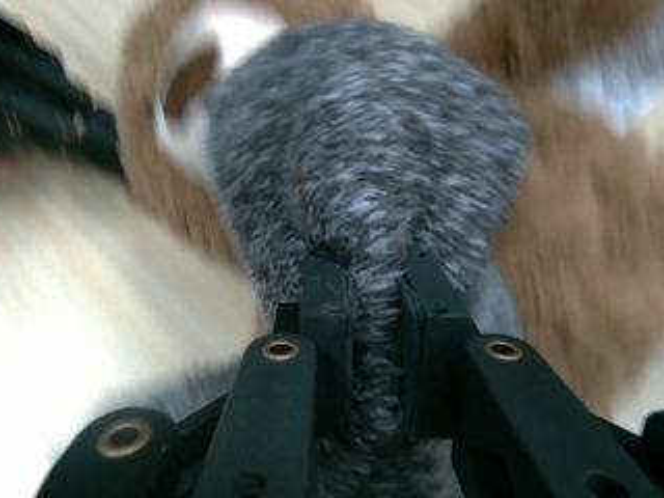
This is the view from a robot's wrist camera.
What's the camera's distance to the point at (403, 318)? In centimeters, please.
Somewhere near 8.6 cm.

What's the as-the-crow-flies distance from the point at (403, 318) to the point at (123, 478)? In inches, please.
My estimate is 2.1 in.

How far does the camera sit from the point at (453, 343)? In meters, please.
That's 0.076 m.

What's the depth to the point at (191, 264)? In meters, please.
Depth: 0.232 m.

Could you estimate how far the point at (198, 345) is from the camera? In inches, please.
8.4 in.

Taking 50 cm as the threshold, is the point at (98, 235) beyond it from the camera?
no

